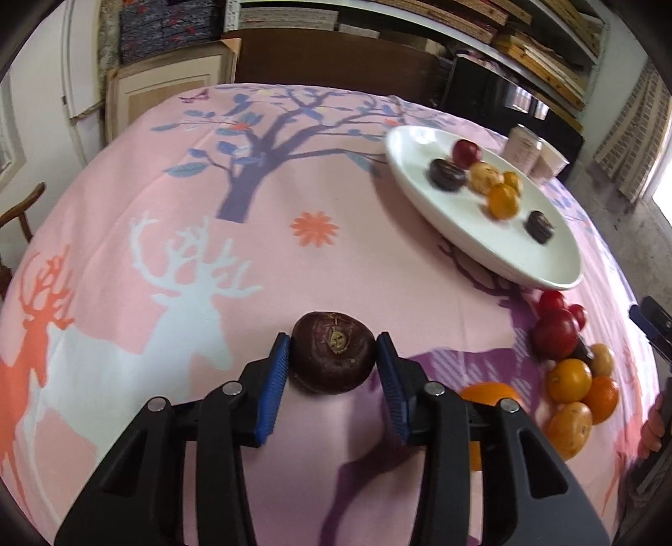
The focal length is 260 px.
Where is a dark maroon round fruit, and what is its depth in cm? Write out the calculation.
Position in the image: (332, 349)
Edges: (290, 351), (375, 354)
Size in the image = √((375 − 290)² + (354 − 351)²) = 85 px
Real size ≈ 3.8 cm
Distance from the camera = focal length × real size / size in the image = 260 × 3.8 / 85 = 11.6 cm
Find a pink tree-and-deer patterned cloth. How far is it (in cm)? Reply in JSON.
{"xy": [243, 209], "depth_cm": 18.1}
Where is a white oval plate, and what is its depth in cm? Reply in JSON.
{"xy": [554, 262], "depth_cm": 20.4}
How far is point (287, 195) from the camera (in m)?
0.20
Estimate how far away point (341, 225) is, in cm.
18.5
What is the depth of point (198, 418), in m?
0.06
